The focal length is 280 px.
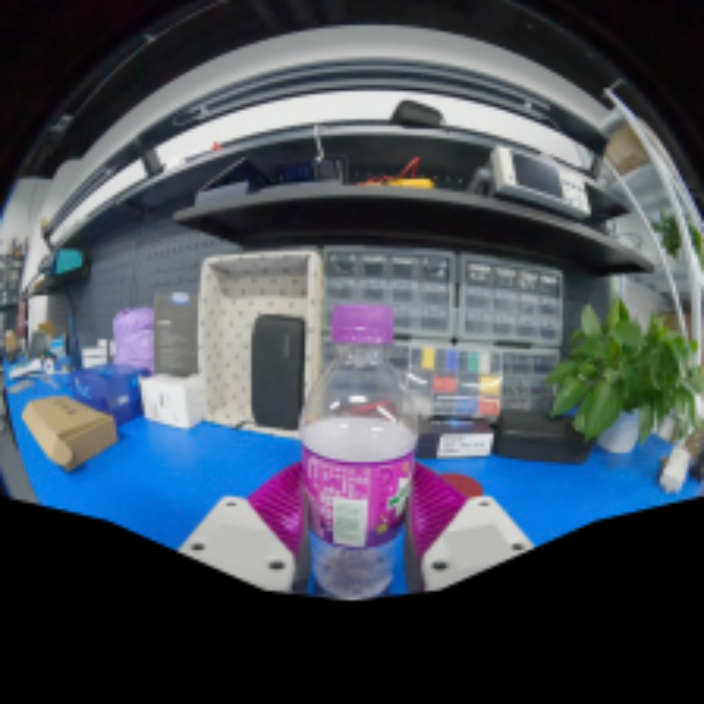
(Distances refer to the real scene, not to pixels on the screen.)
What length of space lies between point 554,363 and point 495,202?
38.9 cm

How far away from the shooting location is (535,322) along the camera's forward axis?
1.676 feet

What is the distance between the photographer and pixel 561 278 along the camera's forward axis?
0.483m

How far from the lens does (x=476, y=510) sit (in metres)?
0.087

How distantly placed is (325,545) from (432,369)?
420 mm

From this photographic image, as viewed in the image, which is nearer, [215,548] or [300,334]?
[215,548]

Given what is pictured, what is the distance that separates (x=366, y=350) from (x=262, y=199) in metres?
0.434

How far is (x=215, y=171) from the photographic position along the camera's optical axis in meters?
0.586

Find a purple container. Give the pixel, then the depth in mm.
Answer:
(133, 337), 542 mm

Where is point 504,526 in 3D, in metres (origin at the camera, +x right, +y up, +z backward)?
(0.054, -0.063, -0.071)

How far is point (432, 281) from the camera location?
52.9cm

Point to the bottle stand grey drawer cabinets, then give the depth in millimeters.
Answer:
[441,306], 533 millimeters

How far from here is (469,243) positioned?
2.154ft

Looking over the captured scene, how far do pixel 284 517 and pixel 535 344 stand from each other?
2.016 ft

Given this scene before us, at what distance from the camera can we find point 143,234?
0.775 meters

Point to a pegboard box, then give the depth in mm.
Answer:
(227,353), 586 mm

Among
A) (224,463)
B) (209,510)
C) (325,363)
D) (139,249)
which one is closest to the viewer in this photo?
(209,510)

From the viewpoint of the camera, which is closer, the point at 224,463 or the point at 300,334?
the point at 224,463

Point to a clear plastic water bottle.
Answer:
[359, 457]

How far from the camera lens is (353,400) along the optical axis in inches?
4.37

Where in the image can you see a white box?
[171,400]

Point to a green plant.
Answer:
(623, 378)

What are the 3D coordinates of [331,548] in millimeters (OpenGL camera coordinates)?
(-11, -105, -118)
